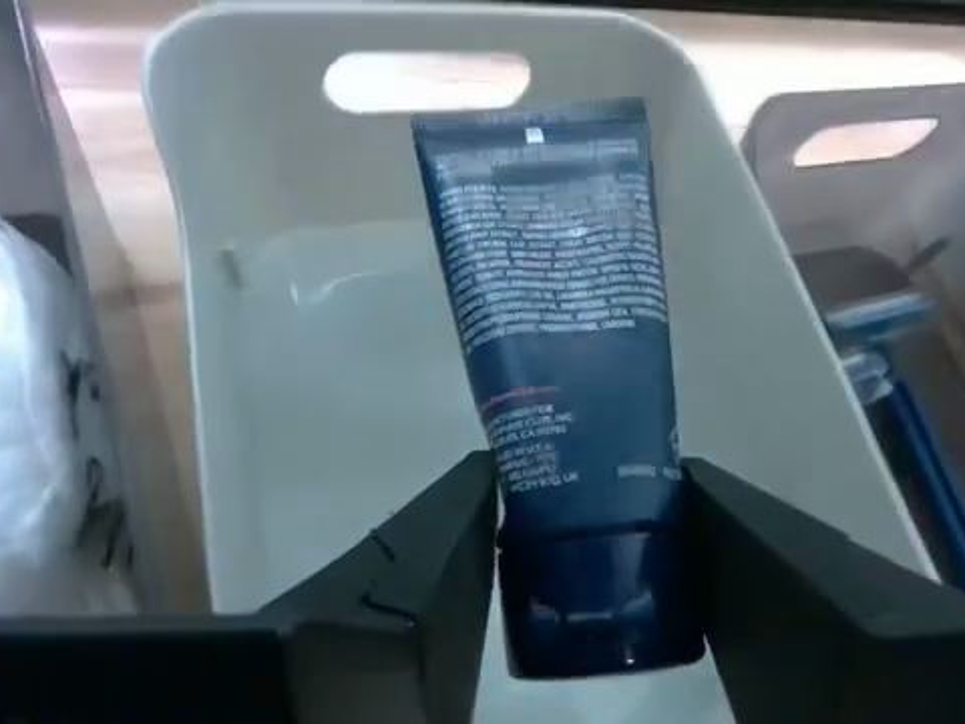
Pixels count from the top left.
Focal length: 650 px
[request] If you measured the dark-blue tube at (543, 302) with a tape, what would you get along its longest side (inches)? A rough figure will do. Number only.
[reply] 3
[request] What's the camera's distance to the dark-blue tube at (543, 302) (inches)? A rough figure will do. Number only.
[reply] 4
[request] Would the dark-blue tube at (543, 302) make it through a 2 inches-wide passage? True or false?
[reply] True
